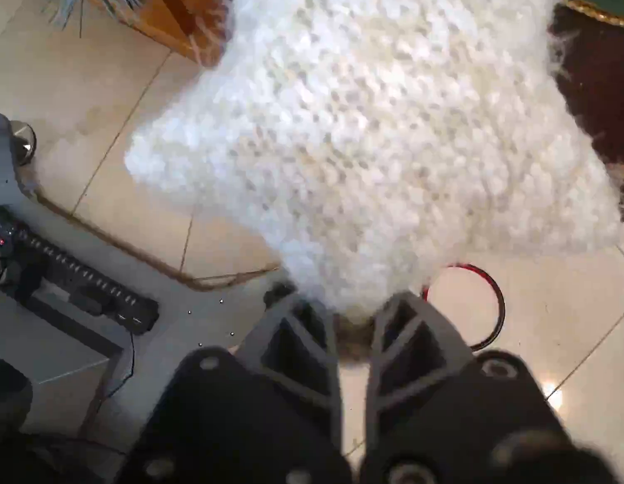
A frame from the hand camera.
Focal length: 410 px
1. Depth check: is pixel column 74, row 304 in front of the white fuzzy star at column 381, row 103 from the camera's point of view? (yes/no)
no
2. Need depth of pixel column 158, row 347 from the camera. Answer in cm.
72.8
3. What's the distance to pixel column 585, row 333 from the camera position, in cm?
80.5
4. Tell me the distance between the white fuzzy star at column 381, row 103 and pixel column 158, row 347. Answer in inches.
29.2
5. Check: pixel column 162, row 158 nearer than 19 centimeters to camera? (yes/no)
yes
